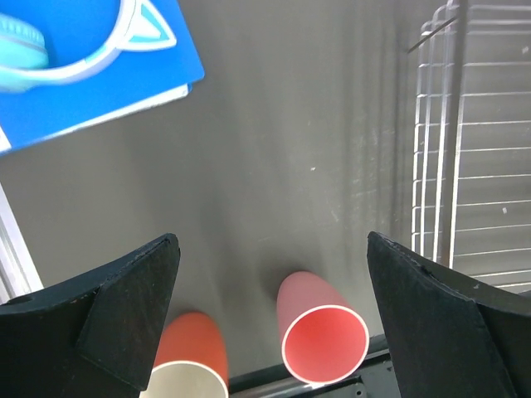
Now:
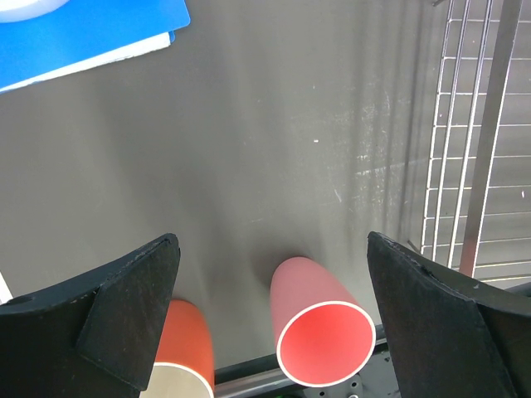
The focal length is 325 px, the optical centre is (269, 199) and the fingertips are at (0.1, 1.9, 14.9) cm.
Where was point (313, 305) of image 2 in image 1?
[312, 308]
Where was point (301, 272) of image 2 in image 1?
[303, 283]
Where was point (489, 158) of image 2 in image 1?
[453, 179]
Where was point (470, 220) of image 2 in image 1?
[444, 236]
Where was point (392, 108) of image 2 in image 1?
[378, 138]
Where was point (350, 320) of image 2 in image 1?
[346, 322]
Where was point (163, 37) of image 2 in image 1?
[182, 88]
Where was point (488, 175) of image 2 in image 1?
[454, 194]
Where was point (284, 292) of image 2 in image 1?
[288, 300]
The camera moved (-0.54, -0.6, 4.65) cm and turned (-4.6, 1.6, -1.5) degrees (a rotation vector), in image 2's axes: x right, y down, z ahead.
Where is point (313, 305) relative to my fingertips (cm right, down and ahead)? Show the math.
Same point in image 1: (312, 308)
Lens distortion: small
Without the rotation = (312, 308) rotated by (4.6, -1.6, 1.5) degrees = (299, 280)
Parallax in y = 280 - 305 = -25 px
Pixels from centre = 280 - 199 = 81 px
Depth = (focal length · move down - pixels from centre · move ahead) / parallax = (325 · (-0.6) - 81 · 4.65) / (-25) = (-195 - 376.65) / (-25) = -571.65 / (-25) = 22.9 cm
Right of the camera = (x - centre x) · depth / focal length = (313 - 269) · 22.9 / 325 = 3.1 cm
Down from the camera = (y - centre y) · depth / focal length = (305 - 199) · 22.9 / 325 = 7.5 cm
Offset = (right, down, depth) - fingertips = (3.1, 7.5, 22.9) - (0.1, 1.9, 14.9) = (3.0, 5.6, 8.0) cm
Between the fingers? no
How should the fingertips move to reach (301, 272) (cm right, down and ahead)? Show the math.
Same point in image 1: (303, 283)
Lens distortion: small
Without the rotation = (303, 283) rotated by (4.6, -1.6, 1.5) degrees = (292, 256)
Parallax in y = 256 - 272 = -16 px
Pixels from centre = 256 - 199 = 57 px
Depth = (focal length · move down - pixels from centre · move ahead) / parallax = (325 · (-0.6) - 57 · 4.65) / (-16) = (-195 - 265.05) / (-16) = -460.05 / (-16) = 28.8 cm
Right of the camera = (x - centre x) · depth / focal length = (301 - 269) · 28.8 / 325 = 2.8 cm
Down from the camera = (y - centre y) · depth / focal length = (272 - 199) · 28.8 / 325 = 6.5 cm
Offset = (right, down, depth) - fingertips = (2.8, 6.5, 28.8) - (0.1, 1.9, 14.9) = (2.7, 4.6, 13.9) cm
Between the fingers? no
